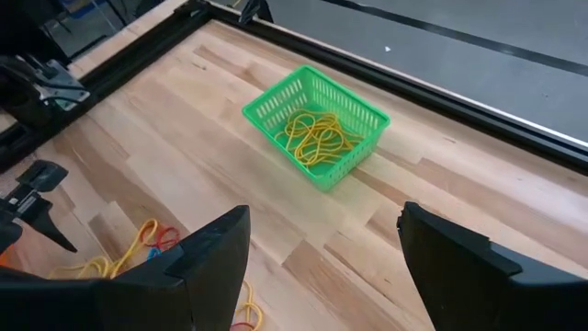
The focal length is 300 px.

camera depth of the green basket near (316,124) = 40.2 cm
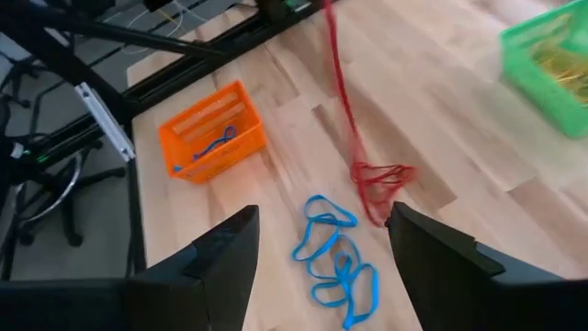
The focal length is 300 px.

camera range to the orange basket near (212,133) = 50.1 cm
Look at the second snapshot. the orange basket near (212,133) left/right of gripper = left
